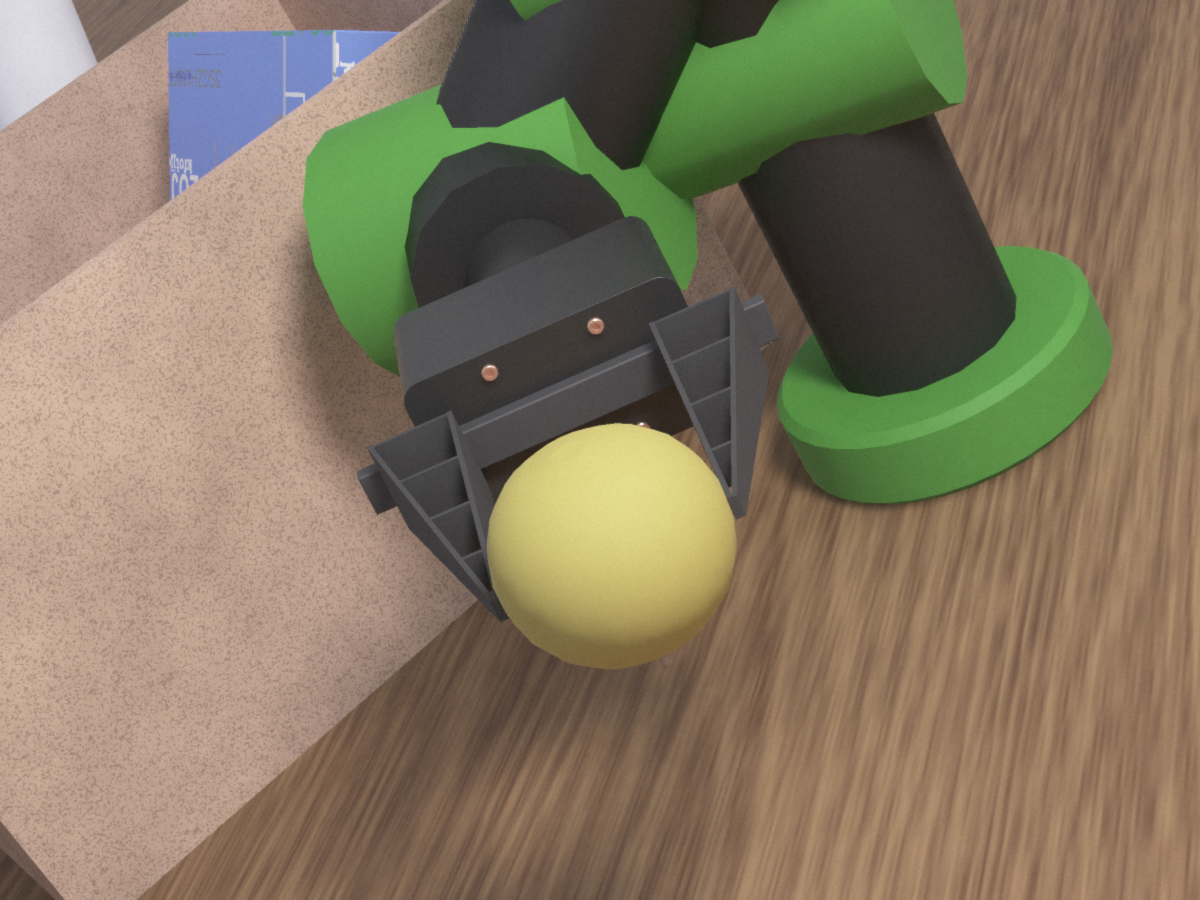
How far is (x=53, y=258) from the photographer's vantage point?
1.11 m

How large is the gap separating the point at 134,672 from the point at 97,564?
4.7cm

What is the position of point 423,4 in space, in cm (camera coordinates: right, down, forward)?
(-8.4, -21.3, 102.9)

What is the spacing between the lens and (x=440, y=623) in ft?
3.03

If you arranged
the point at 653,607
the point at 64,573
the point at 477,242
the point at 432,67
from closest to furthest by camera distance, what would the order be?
the point at 653,607
the point at 477,242
the point at 64,573
the point at 432,67

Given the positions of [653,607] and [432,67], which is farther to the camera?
[432,67]

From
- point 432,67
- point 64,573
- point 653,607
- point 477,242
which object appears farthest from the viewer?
point 432,67

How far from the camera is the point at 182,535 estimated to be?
2.795 feet

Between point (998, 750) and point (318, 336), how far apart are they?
33.4 cm

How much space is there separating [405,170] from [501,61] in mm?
54

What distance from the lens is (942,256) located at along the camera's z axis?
809 millimetres

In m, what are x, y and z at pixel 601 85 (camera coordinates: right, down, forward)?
(0.001, -0.125, 0.738)

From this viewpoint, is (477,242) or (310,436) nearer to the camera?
(477,242)

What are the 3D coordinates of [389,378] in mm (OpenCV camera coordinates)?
(-87, -30, 893)

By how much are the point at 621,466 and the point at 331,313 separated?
374 mm

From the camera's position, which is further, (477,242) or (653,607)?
(477,242)

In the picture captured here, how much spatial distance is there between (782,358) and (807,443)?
142 millimetres

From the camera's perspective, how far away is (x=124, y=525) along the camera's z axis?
0.84 meters

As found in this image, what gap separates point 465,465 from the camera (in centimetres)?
60.3

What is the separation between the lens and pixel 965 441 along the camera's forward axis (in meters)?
0.81

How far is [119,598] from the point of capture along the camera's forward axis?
841 mm

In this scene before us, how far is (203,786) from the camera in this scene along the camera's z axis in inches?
34.39

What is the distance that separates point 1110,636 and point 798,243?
194mm
